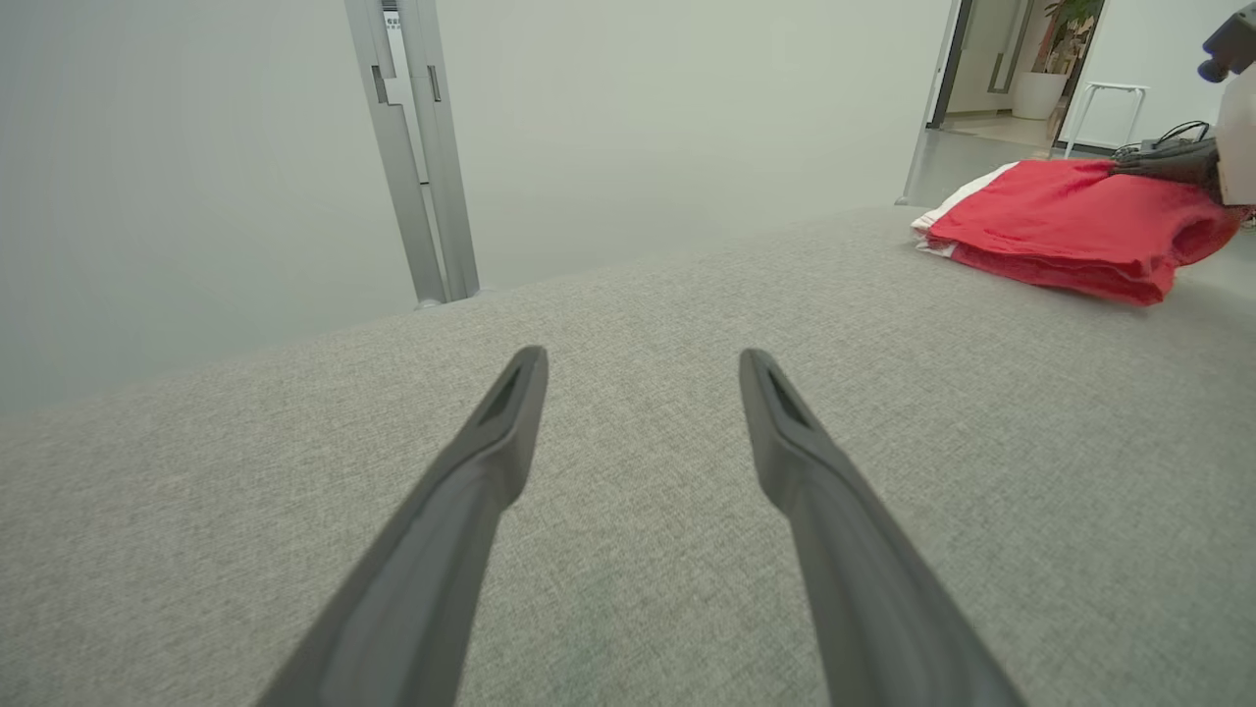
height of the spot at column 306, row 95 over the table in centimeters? The spot at column 306, row 95 is 10.4 centimetres above the table.
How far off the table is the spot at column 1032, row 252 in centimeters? Measured up from the table, the spot at column 1032, row 252 is at 2.2 centimetres.
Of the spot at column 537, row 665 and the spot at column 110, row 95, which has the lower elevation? Of the spot at column 537, row 665 and the spot at column 110, row 95, the spot at column 537, row 665 is lower.
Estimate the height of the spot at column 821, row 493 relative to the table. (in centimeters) Measured up from the table, the spot at column 821, row 493 is at 7.5 centimetres.
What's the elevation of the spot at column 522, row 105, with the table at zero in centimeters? The spot at column 522, row 105 is 8.5 centimetres above the table.
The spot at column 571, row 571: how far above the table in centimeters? Relative to the table, the height of the spot at column 571, row 571 is 0.0 centimetres.
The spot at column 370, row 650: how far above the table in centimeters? Relative to the table, the height of the spot at column 370, row 650 is 7.7 centimetres.
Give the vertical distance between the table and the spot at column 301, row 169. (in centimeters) Measured up from the table, the spot at column 301, row 169 is at 3.7 centimetres.
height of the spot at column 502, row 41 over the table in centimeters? Relative to the table, the height of the spot at column 502, row 41 is 15.0 centimetres.
